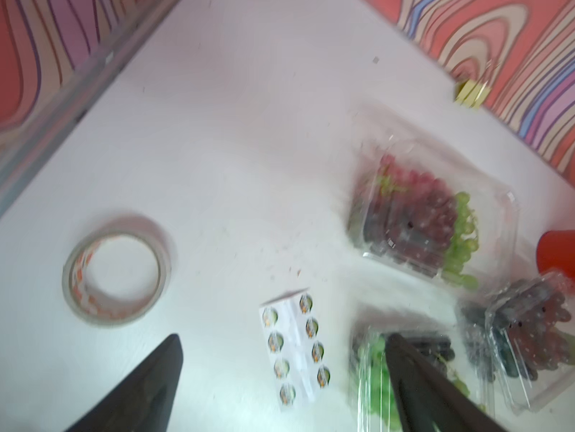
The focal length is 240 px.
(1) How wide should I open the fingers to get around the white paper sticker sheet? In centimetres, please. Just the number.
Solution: 6.8
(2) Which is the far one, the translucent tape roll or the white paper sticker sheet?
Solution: white paper sticker sheet
